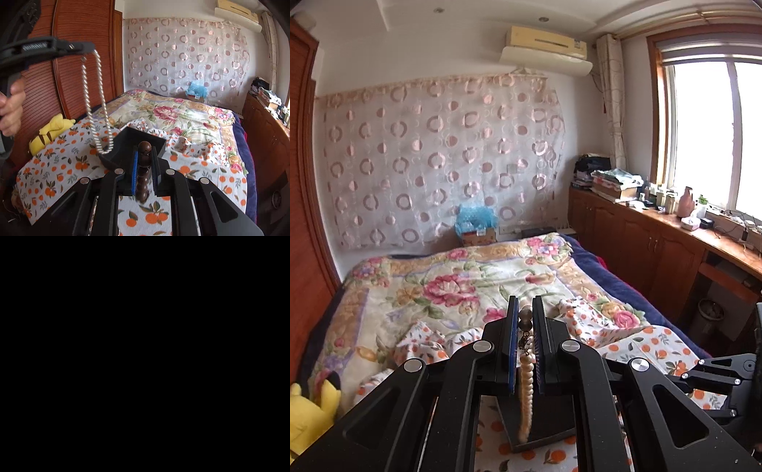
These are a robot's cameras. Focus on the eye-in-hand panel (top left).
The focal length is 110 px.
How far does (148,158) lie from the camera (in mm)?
110

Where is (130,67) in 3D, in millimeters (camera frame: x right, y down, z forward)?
(-302, -1124, 2105)

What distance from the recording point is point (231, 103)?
1533 mm

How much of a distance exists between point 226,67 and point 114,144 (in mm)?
2007

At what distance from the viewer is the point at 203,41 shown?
1.28 m

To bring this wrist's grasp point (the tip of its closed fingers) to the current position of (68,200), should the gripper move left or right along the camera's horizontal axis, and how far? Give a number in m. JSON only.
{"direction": "left", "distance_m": 0.048}

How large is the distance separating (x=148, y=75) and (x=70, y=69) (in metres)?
1.56

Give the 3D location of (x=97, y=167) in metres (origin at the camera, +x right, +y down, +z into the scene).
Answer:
(-0.133, 0.125, 0.274)

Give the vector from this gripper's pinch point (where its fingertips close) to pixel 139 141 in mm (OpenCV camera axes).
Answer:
(-17, 19, 199)

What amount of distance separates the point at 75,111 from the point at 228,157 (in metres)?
1.33

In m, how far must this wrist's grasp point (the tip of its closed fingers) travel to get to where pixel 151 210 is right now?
0.16

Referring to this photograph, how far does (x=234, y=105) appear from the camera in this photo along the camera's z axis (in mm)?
1520

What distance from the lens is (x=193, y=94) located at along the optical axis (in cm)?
172.0

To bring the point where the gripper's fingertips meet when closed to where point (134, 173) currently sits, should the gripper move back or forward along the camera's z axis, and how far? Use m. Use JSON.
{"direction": "back", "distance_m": 0.049}

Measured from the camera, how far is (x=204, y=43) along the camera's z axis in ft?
4.25

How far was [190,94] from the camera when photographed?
1.75m

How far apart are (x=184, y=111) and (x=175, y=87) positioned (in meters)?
1.01

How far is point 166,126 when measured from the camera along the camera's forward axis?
89.9 centimetres

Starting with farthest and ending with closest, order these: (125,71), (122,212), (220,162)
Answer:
(125,71), (220,162), (122,212)

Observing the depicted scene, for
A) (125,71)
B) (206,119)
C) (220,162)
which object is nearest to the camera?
(220,162)

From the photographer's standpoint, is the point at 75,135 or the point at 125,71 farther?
the point at 125,71

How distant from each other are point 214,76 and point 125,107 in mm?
1572

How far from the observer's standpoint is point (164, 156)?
0.31 meters

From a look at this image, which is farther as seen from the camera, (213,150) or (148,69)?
(148,69)

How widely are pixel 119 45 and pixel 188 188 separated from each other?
2.42 m

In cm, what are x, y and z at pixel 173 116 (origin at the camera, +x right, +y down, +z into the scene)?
(26.9, -5.3, 103.3)
